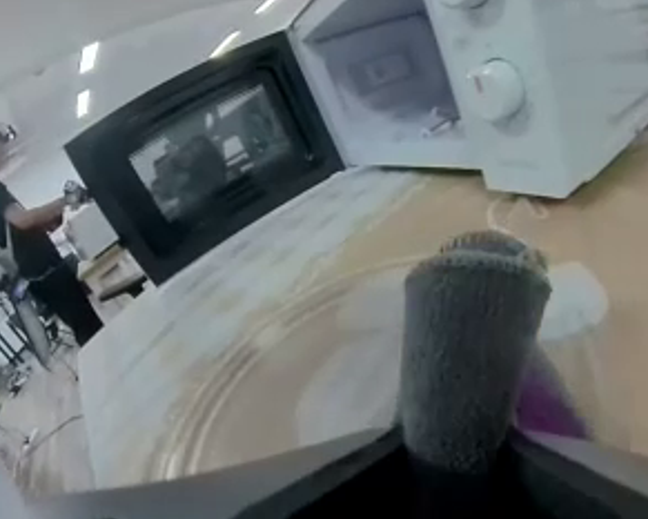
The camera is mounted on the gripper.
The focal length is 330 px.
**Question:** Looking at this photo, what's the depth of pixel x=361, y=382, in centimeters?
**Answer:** Somewhere near 17.4 cm.

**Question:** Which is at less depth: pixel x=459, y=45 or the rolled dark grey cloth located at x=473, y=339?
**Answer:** Closer: the rolled dark grey cloth located at x=473, y=339

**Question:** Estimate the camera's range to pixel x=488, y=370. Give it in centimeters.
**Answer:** Roughly 7.3 cm.

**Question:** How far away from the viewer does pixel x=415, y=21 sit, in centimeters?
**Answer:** About 51.4 cm from the camera.

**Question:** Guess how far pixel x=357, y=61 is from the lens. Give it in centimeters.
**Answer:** 52.6 cm from the camera.

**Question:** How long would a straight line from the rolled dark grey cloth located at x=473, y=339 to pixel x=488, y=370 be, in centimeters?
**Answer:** Estimated: 1.0 cm.

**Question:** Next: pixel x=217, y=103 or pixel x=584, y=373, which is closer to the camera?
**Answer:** Pixel x=584, y=373, by the look of it.

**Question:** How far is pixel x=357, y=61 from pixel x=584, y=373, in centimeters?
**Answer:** 57.3 cm or so.

